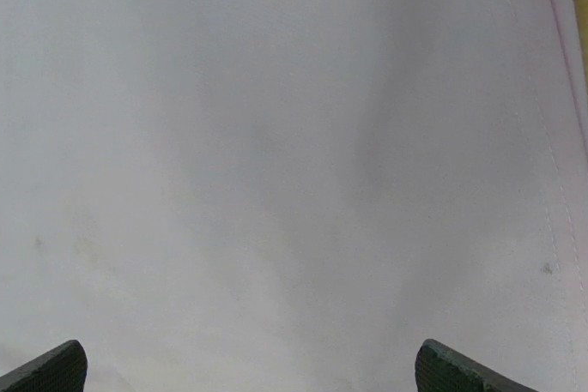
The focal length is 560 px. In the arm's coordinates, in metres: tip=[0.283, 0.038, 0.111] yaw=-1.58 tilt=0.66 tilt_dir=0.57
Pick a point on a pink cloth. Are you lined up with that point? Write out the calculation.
Pink cloth: at (231, 174)
Going straight down, the gripper lands at: (347, 247)
Gap right in the image ≈ -0.053 m
Gap up in the image ≈ 0.028 m
Image right, in the arm's axes = (cos(yaw), sin(yaw)) = (cos(-1.58), sin(-1.58)) = (-0.009, -1.000)
Image up, in the arm's axes = (-sin(yaw), cos(yaw)) = (1.000, -0.009)
Move = gap right * image right + gap up * image up = -0.053 * (-0.009, -1.000) + 0.028 * (1.000, -0.009) = (0.028, 0.053) m
New position = tip + move = (0.283, 0.038) + (0.028, 0.053) = (0.311, 0.091) m
Distance to move = sqrt(0.028^2 + 0.053^2) = 0.060 m
Lined up (within 0.02 m)? 0.060 >= 0.02, so no
